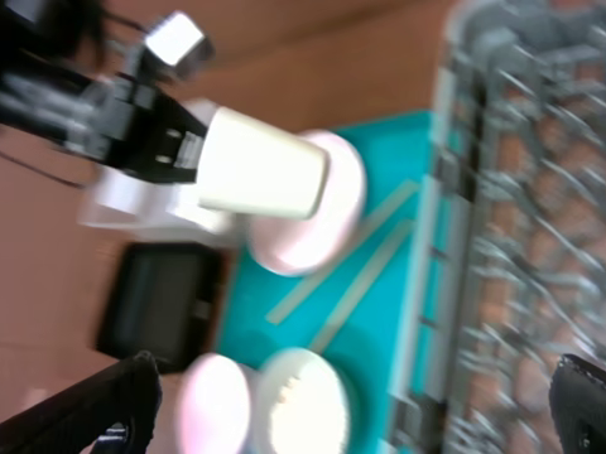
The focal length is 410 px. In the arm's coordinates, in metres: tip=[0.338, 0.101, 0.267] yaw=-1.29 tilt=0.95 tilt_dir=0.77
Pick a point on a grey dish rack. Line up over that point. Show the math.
Grey dish rack: at (591, 188)
Going straight down, the gripper lands at: (554, 381)
Gap right in the image ≈ 0.051 m
Gap up in the image ≈ 0.148 m
Image right, in the arm's axes = (cos(yaw), sin(yaw)) = (cos(-1.29), sin(-1.29)) = (0.277, -0.961)
Image up, in the arm's axes = (-sin(yaw), cos(yaw)) = (0.961, 0.277)
Move = gap right × image right + gap up × image up = 0.051 × (0.277, -0.961) + 0.148 × (0.961, 0.277) = (0.156, -0.008) m
Target = tip + move = (0.338, 0.101) + (0.156, -0.008) = (0.494, 0.093) m
Distance to move = √(0.156² + (-0.008)²) = 0.156 m
Lined up before the move (within 0.02 m)? 0.156 ≥ 0.02, so no
